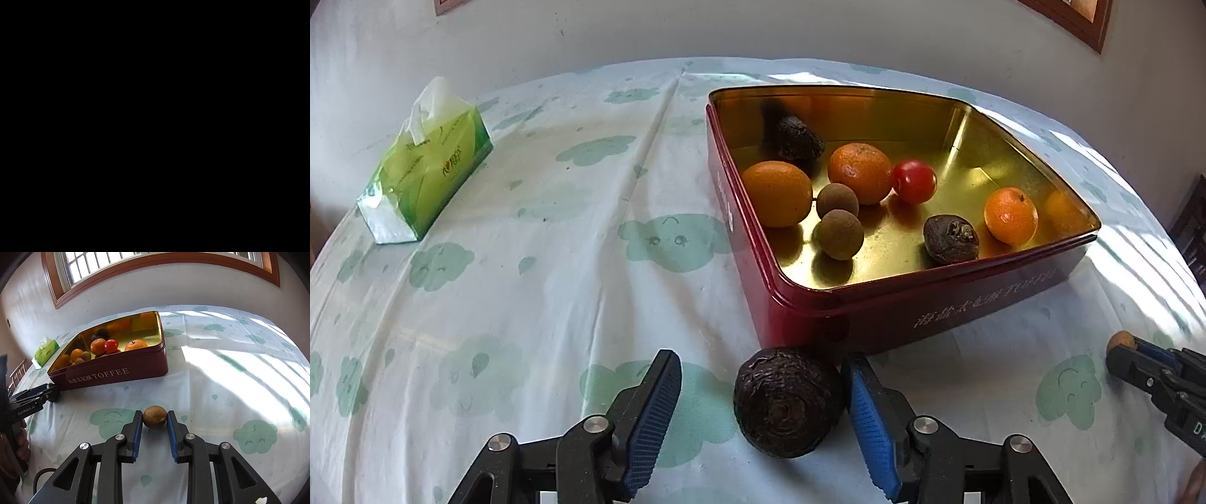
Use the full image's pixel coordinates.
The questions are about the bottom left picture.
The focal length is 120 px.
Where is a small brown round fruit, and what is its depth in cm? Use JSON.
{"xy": [154, 417], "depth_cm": 10.8}
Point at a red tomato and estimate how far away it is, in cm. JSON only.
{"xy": [111, 345], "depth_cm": 22.7}
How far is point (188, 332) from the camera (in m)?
0.248
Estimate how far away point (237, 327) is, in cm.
24.9
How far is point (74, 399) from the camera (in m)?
0.175
